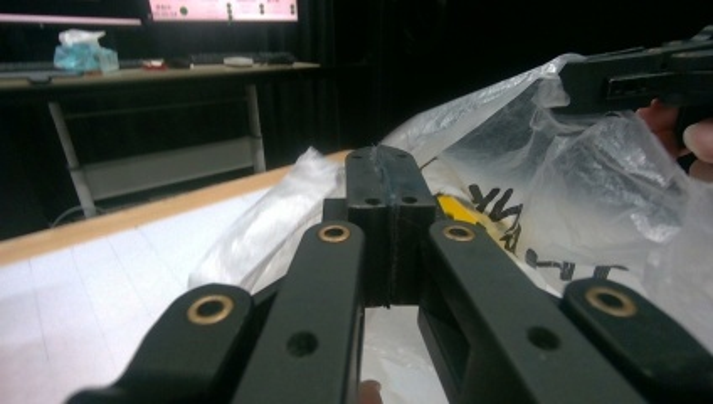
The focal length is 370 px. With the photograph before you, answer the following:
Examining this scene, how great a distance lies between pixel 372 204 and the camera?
0.09 m

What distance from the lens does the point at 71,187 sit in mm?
1388

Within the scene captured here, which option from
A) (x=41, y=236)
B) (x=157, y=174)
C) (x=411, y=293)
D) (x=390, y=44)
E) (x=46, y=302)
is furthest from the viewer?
(x=157, y=174)

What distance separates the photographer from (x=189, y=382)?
46 mm

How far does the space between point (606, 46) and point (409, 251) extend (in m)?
1.13

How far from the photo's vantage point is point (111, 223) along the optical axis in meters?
0.42

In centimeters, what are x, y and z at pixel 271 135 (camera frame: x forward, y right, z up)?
(181.2, -41.6, 32.9)

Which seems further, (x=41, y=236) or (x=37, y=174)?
(x=37, y=174)

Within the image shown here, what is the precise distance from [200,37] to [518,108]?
1582mm

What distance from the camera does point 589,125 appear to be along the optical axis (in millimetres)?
165

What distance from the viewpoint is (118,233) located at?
0.37 metres

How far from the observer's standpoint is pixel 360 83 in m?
1.65

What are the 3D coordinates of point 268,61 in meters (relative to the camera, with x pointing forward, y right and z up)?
(1.404, -0.336, 0.542)

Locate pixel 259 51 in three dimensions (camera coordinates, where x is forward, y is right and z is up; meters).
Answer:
(1.592, -0.419, 0.659)

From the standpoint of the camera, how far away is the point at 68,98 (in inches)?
33.00

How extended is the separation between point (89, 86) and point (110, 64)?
30.9 cm

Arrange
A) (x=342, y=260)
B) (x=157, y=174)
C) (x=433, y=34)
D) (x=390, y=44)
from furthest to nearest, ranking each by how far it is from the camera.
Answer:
(x=157, y=174)
(x=390, y=44)
(x=433, y=34)
(x=342, y=260)

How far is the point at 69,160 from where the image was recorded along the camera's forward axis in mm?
1327

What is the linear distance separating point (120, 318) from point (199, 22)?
147.1 cm

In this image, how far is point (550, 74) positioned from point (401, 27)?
4.578 ft

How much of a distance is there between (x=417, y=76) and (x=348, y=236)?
1.45m

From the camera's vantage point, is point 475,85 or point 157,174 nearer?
point 475,85

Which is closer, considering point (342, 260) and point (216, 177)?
point (342, 260)
